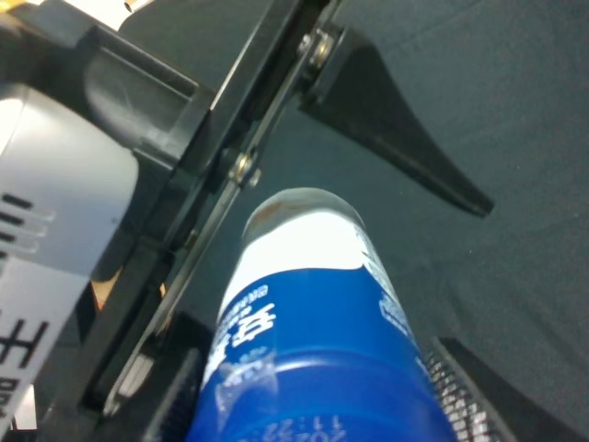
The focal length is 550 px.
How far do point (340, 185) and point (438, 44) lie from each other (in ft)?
0.48

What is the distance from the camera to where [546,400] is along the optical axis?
0.37 meters

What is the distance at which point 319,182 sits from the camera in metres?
0.49

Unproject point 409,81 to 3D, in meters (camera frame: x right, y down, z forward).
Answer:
(0.101, -0.124, 0.484)

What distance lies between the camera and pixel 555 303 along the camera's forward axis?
38.6 centimetres

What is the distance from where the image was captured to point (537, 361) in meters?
0.38

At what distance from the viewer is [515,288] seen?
400mm

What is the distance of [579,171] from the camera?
0.41 metres

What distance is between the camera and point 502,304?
0.40 m

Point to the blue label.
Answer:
(313, 350)

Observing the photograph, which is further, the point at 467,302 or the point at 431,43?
the point at 431,43

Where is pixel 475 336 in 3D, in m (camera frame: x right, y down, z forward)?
(0.131, 0.080, 0.400)

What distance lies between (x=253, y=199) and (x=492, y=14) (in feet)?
0.85

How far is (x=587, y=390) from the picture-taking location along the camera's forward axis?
0.36 meters

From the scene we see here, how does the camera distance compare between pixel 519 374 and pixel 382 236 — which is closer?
pixel 519 374

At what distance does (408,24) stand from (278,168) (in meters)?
0.17

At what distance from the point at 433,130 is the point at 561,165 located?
102 millimetres
